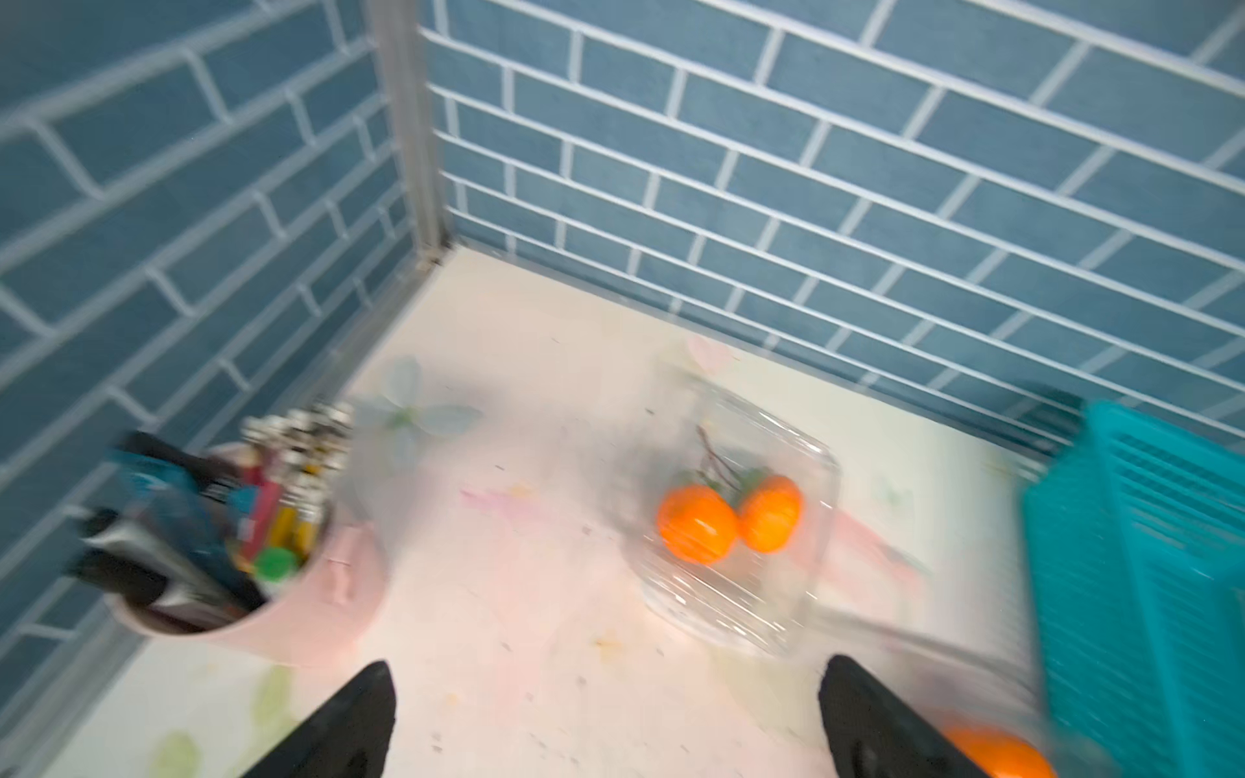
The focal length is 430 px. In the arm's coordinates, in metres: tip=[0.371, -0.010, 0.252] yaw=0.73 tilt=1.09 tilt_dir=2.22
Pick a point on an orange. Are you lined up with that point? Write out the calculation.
Orange: pixel (698, 520)
Going straight down, the gripper lands at: (551, 718)
Gap right in the picture ≈ 0.098 m
Gap up in the picture ≈ 0.116 m
Picture right, in the arm's axes = (cos(yaw), sin(yaw)) = (cos(0.73), sin(0.73)) = (0.745, 0.667)
Picture up, in the arm's axes = (-sin(yaw), cos(yaw)) = (-0.667, 0.745)
Move = gap right · picture right + gap up · picture up = 0.098 · (0.745, 0.667) + 0.116 · (-0.667, 0.745) = (-0.004, 0.152) m
Target = tip + move = (0.371, -0.010) + (-0.004, 0.152) = (0.367, 0.142) m
Length of the move = √((-0.004)² + 0.152²) = 0.152 m
Lined up (within 0.02 m)? 0.152 ≥ 0.02, so no
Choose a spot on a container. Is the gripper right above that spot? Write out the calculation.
Container: pixel (741, 601)
Going straight down, the gripper lands at: (551, 718)
Gap right in the picture ≈ 0.147 m
Gap up in the picture ≈ 0.075 m
Picture right, in the arm's axes = (cos(yaw), sin(yaw)) = (cos(0.73), sin(0.73)) = (0.745, 0.667)
Picture up, in the arm's axes = (-sin(yaw), cos(yaw)) = (-0.667, 0.745)
Move = gap right · picture right + gap up · picture up = 0.147 · (0.745, 0.667) + 0.075 · (-0.667, 0.745) = (0.059, 0.154) m
Target = tip + move = (0.371, -0.010) + (0.059, 0.154) = (0.430, 0.144) m
Length of the move = √(0.059² + 0.154²) = 0.165 m
Lined up (within 0.02 m)? 0.165 ≥ 0.02, so no
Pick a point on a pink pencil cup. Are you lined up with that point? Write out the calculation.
Pink pencil cup: pixel (313, 622)
Going straight down, the gripper lands at: (551, 718)
Gap right in the picture ≈ -0.137 m
Gap up in the picture ≈ 0.038 m
Picture right, in the arm's axes = (cos(yaw), sin(yaw)) = (cos(0.73), sin(0.73)) = (0.745, 0.667)
Picture up, in the arm's axes = (-sin(yaw), cos(yaw)) = (-0.667, 0.745)
Move = gap right · picture right + gap up · picture up = -0.137 · (0.745, 0.667) + 0.038 · (-0.667, 0.745) = (-0.127, -0.063) m
Target = tip + move = (0.371, -0.010) + (-0.127, -0.063) = (0.244, -0.073) m
Length of the move = √((-0.127)² + (-0.063)²) = 0.142 m
Lined up (within 0.02 m)? 0.142 ≥ 0.02, so no
